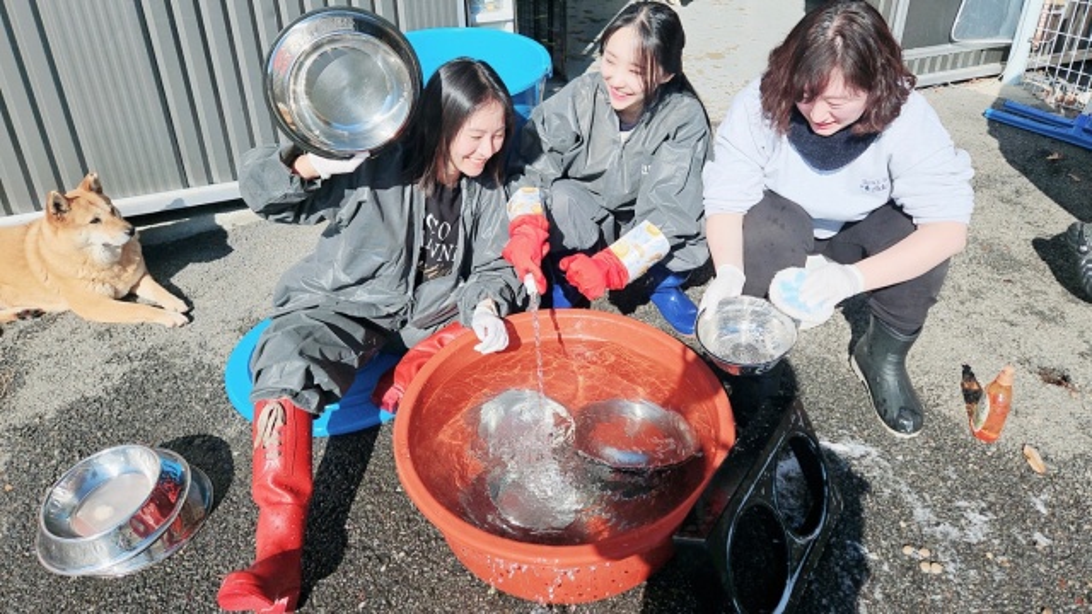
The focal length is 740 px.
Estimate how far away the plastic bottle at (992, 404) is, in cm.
228.9
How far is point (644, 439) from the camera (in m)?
2.168
